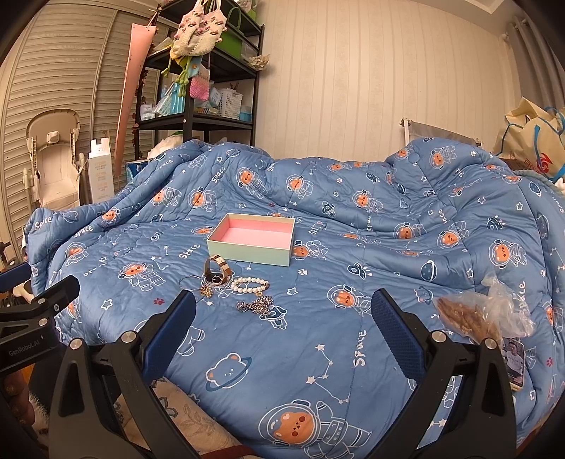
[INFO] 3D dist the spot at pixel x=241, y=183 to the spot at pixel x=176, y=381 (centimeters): 68.9
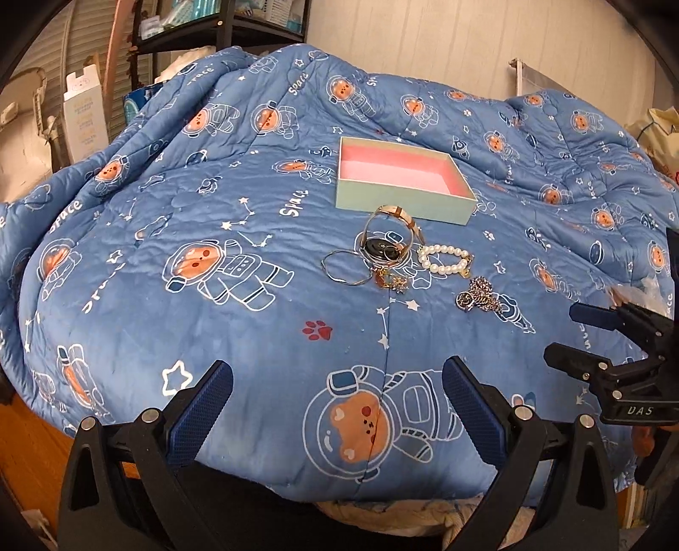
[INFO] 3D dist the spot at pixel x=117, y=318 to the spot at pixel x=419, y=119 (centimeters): 69.5
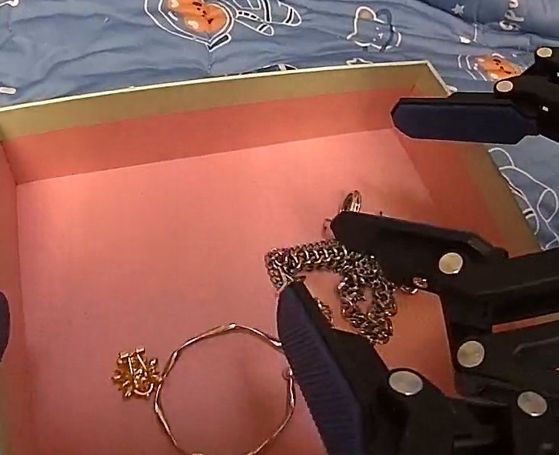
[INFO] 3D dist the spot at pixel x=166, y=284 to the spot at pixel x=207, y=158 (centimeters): 6.4
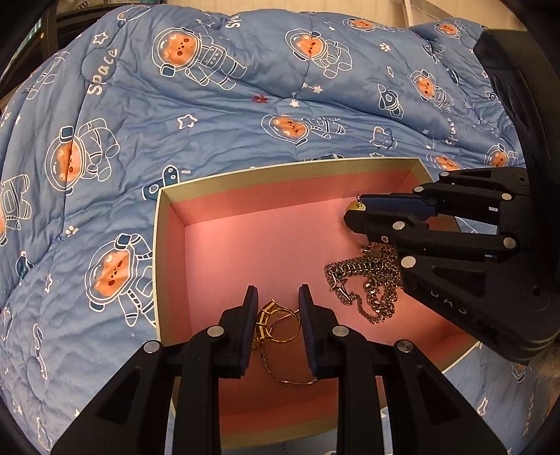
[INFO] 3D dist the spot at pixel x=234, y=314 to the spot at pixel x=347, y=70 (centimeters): 34.8
